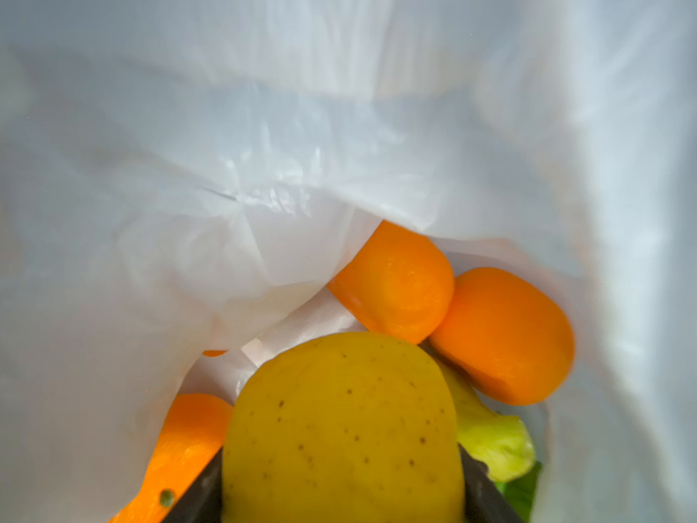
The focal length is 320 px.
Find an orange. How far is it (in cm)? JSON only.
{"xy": [503, 331], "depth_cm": 15.8}
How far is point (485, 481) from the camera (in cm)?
8.3
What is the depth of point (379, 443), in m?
0.071
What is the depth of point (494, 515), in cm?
7.4
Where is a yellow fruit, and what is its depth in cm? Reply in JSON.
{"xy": [345, 481], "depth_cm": 6.8}
